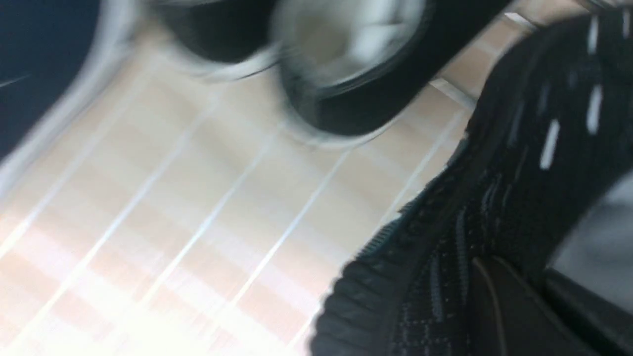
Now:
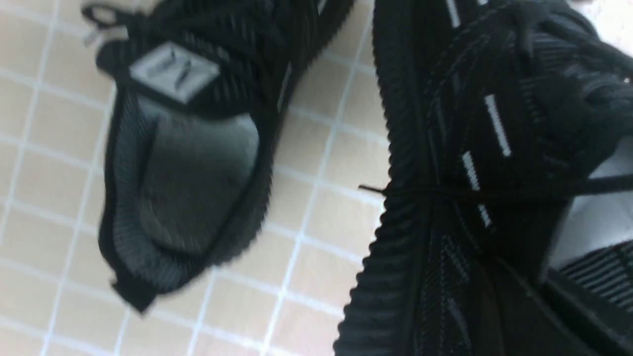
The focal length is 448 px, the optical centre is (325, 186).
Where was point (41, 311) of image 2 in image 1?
out of view
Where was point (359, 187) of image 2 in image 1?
out of view
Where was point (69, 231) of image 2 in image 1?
out of view
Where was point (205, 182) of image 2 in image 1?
out of view
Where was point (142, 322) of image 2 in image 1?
out of view
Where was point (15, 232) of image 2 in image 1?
out of view
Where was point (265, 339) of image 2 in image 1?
out of view
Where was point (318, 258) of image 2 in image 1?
out of view
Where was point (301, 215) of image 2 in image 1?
out of view
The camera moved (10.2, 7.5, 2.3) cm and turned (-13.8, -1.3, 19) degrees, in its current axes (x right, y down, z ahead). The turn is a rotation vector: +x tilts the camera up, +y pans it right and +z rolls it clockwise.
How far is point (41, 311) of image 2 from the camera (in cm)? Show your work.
Match in image 1: out of view, so can't triangulate
Estimated depth ≈ 31.4 cm
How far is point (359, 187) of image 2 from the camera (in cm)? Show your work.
Match in image 1: out of view, so can't triangulate
Estimated depth ≈ 30.3 cm
